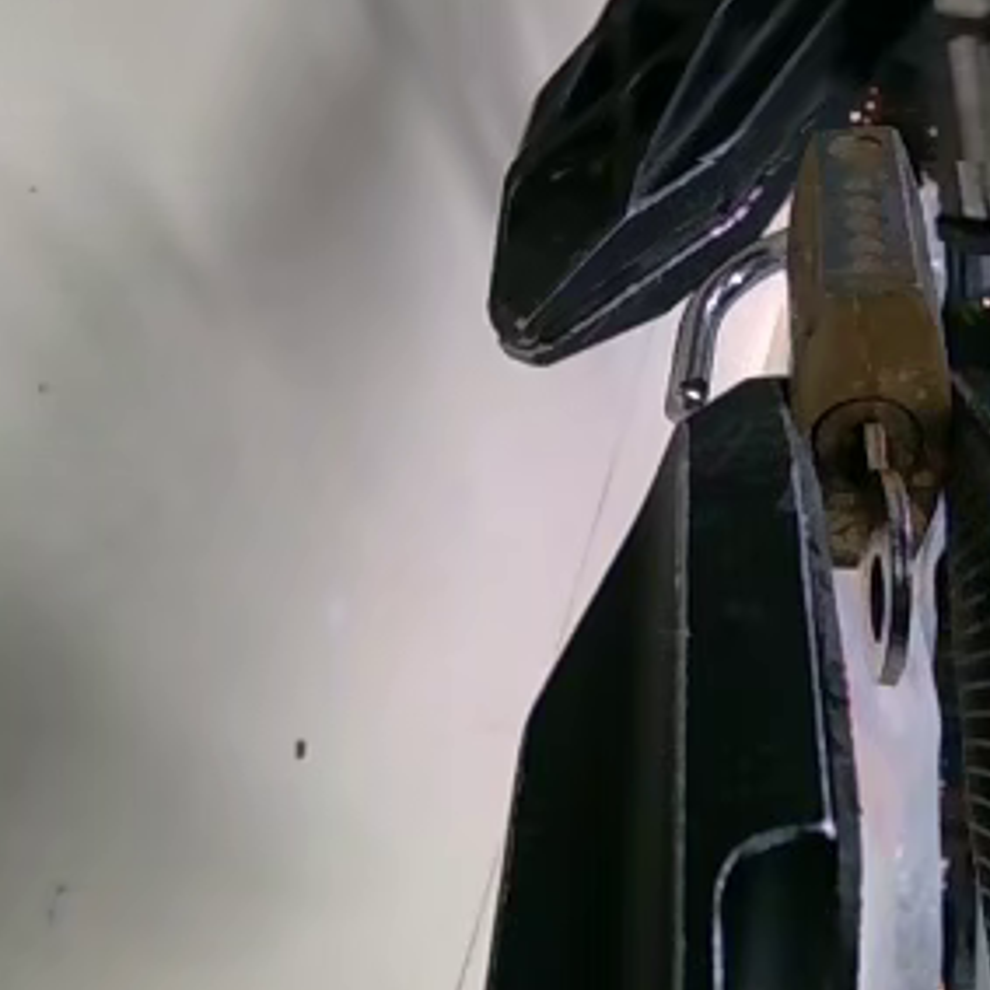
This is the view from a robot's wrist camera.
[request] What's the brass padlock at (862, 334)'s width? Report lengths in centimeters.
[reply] approx. 1.1 cm
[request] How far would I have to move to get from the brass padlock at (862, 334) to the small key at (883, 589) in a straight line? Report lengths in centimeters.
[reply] approx. 1.8 cm
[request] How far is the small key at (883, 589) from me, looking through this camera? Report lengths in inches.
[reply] approx. 3.8 in
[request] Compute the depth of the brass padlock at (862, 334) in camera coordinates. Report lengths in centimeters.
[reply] approx. 9.7 cm
